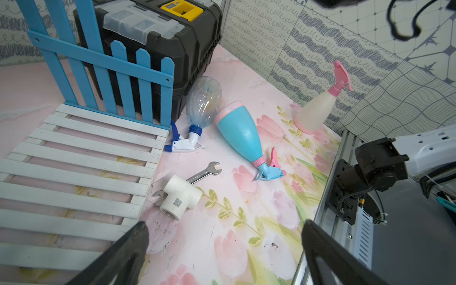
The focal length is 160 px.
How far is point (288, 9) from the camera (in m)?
0.618
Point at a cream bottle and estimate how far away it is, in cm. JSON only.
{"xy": [318, 111], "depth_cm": 50.9}
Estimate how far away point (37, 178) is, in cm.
24.0
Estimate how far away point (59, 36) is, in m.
0.238
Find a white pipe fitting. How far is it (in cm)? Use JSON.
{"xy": [181, 195], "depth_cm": 26.8}
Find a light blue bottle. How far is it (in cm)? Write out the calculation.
Position in the image: (240, 133)
Edges: (224, 107), (273, 179)
Apparent size = sqrt((273 - 224)^2 + (179 - 107)^2) = 87 px
True size ≈ 19.8 cm
Depth = focal length * true size / apparent size = 160 * 19.8 / 87 = 36.4 cm
